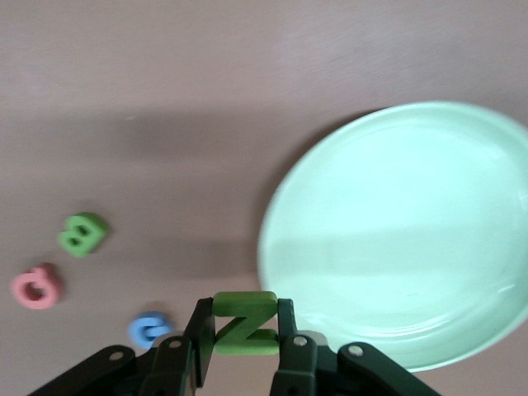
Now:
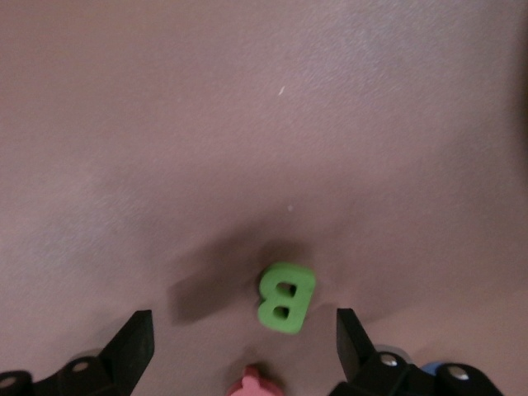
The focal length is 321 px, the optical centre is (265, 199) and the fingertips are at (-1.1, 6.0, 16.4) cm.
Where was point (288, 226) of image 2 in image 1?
[101, 196]
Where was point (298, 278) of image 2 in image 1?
[90, 228]
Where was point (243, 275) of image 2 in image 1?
[63, 210]
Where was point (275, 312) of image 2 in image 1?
[68, 240]
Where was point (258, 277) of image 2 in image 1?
[70, 215]
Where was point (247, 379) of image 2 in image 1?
[39, 269]
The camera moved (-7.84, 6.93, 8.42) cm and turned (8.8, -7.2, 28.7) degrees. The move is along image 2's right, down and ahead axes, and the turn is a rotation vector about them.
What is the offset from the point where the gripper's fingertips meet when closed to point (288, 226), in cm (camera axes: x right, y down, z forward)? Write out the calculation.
In image 1: (101, 196)
Lens distortion: small
Without the rotation = (101, 196) rotated by (-8.8, 7.2, -28.7) degrees = (174, 311)
Parallax in x = 174 - 288 = -114 px
Pixels from centre = 174 - 265 = -91 px
Depth = (focal length * move right - pixels from centre * move ahead) / parallax = (321 * (-7.84) - (-91) * 8.42) / (-114) = (-2516.64 - (-766.22)) / (-114) = -1750.42 / (-114) = 15.4 cm
Right of the camera = (x - centre x) * depth / focal length = (288 - 265) * 15.4 / 321 = 1.1 cm
Down from the camera = (y - centre y) * depth / focal length = (226 - 199) * 15.4 / 321 = 1.3 cm
Offset = (right, down, depth) - fingertips = (1.1, 1.3, 15.4) - (-1.1, 6.0, 16.4) = (2.2, -4.7, -1.0) cm
Between the fingers? no
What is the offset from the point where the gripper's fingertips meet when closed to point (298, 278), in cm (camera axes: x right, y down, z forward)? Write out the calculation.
In image 1: (90, 228)
Lens distortion: small
Without the rotation = (90, 228) rotated by (-8.8, 7.2, -28.7) degrees = (178, 345)
Parallax in x = 178 - 298 = -120 px
Pixels from centre = 178 - 265 = -87 px
Depth = (focal length * move right - pixels from centre * move ahead) / parallax = (321 * (-7.84) - (-87) * 8.42) / (-120) = (-2516.64 - (-732.54)) / (-120) = -1784.1 / (-120) = 14.9 cm
Right of the camera = (x - centre x) * depth / focal length = (298 - 265) * 14.9 / 321 = 1.5 cm
Down from the camera = (y - centre y) * depth / focal length = (278 - 199) * 14.9 / 321 = 3.7 cm
Offset = (right, down, depth) - fingertips = (1.5, 3.7, 14.9) - (-1.1, 6.0, 16.4) = (2.6, -2.3, -1.5) cm
Between the fingers? no
